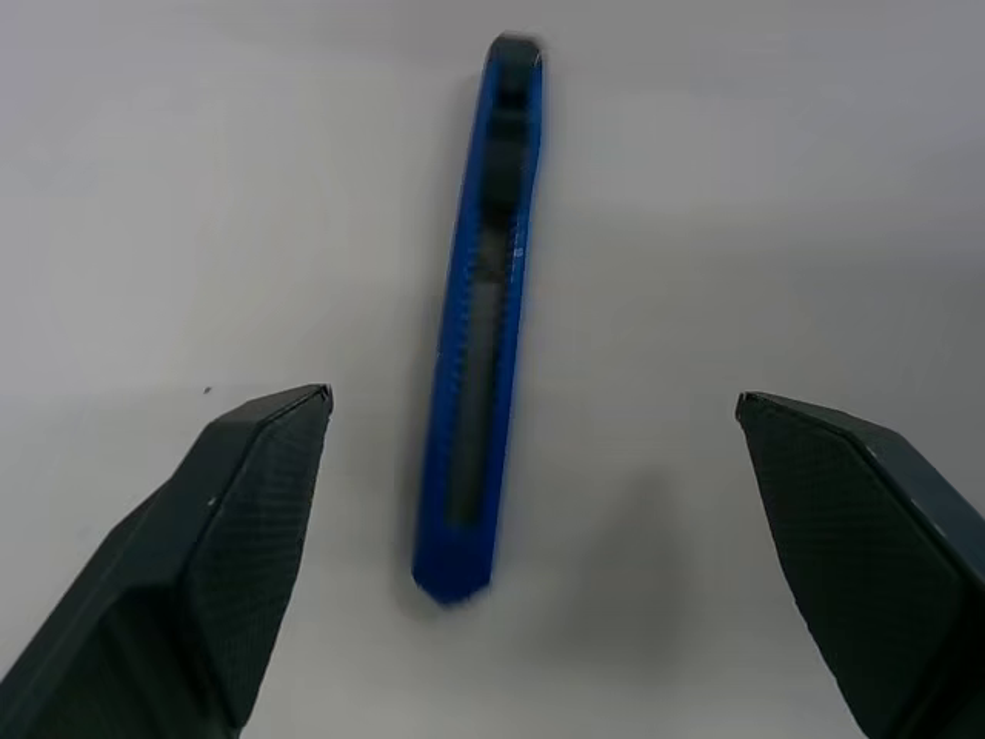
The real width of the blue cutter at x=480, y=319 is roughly 1.5cm.
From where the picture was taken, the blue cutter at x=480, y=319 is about 11.7cm away.
